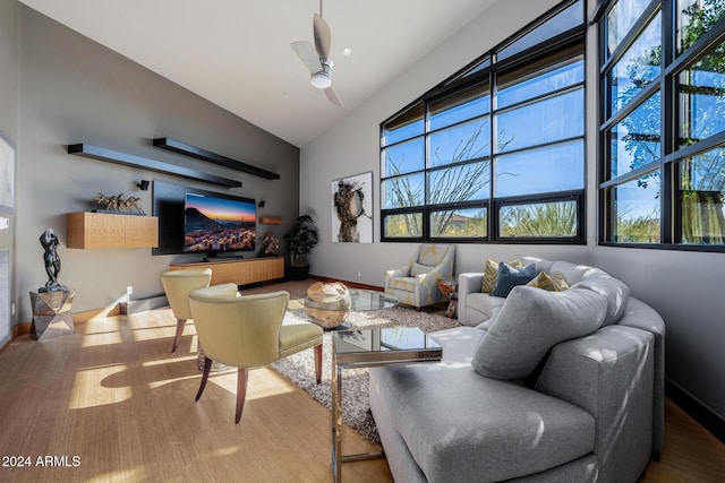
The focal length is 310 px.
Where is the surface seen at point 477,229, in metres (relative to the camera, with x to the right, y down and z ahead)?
(1.72, -0.19, 4.64)

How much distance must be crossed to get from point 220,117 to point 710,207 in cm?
672

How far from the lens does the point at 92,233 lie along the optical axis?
3766 millimetres

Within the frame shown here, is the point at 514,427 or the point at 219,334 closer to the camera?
the point at 514,427

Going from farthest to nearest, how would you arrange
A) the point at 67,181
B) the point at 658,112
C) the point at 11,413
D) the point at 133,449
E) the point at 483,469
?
the point at 67,181, the point at 658,112, the point at 11,413, the point at 133,449, the point at 483,469

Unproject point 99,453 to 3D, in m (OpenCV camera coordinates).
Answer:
(-1.37, 1.10, 1.61)

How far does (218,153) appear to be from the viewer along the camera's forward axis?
593 centimetres

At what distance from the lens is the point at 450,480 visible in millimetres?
934

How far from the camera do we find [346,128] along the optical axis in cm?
680

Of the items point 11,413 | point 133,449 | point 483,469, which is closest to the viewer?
point 483,469

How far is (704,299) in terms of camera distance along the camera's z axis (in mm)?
1875

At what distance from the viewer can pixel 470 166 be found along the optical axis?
15.5 feet

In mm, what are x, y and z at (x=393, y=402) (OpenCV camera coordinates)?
(127, 656, 1262)

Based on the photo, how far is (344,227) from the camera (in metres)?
6.83

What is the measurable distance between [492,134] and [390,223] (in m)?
2.37

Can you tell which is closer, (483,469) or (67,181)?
(483,469)

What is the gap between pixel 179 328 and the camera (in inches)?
120

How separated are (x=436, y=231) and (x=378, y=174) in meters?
1.70

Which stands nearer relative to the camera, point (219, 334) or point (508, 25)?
point (219, 334)

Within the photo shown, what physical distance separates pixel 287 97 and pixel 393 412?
5.79m

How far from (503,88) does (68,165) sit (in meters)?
5.78

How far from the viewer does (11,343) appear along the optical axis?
3143 mm

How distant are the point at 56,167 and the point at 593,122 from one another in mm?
6297
